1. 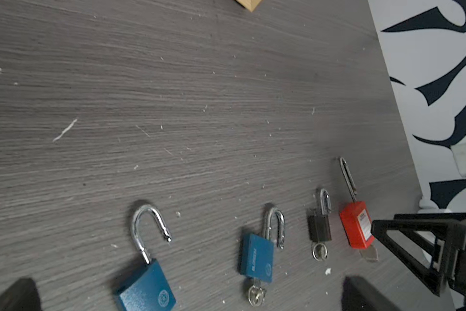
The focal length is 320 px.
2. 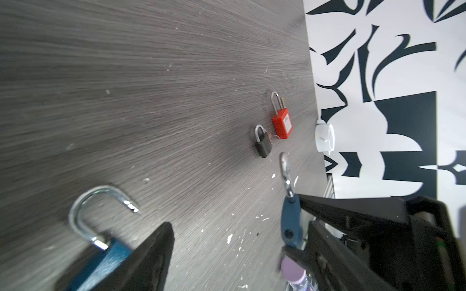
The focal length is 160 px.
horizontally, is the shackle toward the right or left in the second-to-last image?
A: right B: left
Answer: B: left
